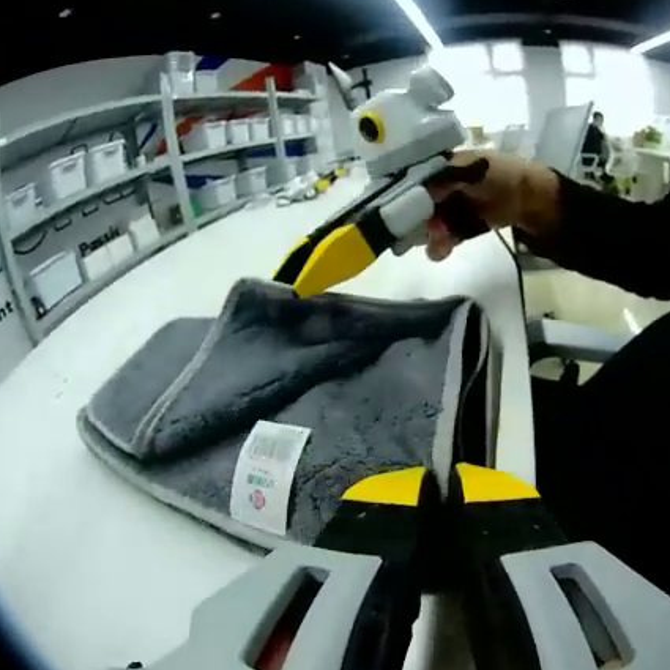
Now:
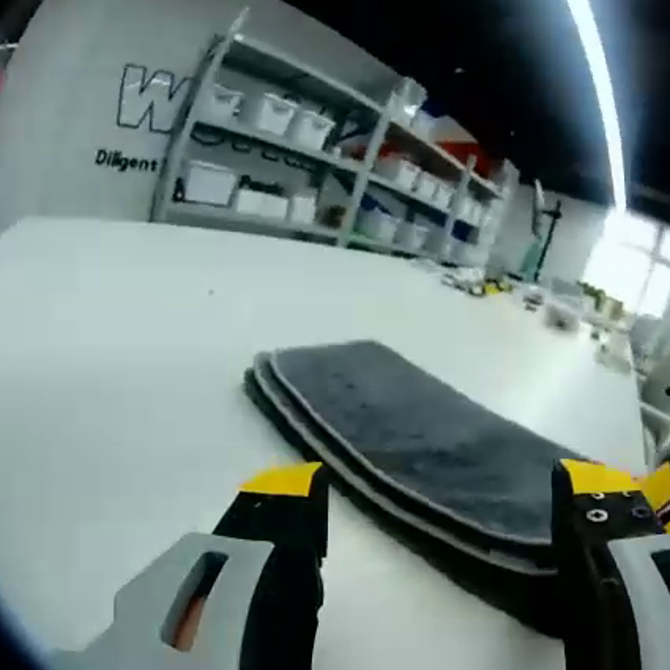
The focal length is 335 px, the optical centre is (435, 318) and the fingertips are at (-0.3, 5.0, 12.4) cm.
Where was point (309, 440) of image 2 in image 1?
[125, 473]
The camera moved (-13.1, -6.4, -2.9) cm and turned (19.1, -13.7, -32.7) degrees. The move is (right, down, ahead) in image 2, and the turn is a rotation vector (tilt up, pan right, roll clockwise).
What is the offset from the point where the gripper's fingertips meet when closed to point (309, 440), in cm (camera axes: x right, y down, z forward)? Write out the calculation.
Same point in image 1: (125, 473)
Lens distortion: too large to triangulate
Estimated depth ≈ 20.6 cm
Right of the camera ≈ -8.6 cm
Down from the camera ≈ 8.3 cm
From the fingertips = (right, down, depth) − fingertips = (-8.6, 8.3, 20.6) − (-0.3, 5.0, 12.4) = (-8.3, 3.3, 8.2) cm
Between the fingers? no
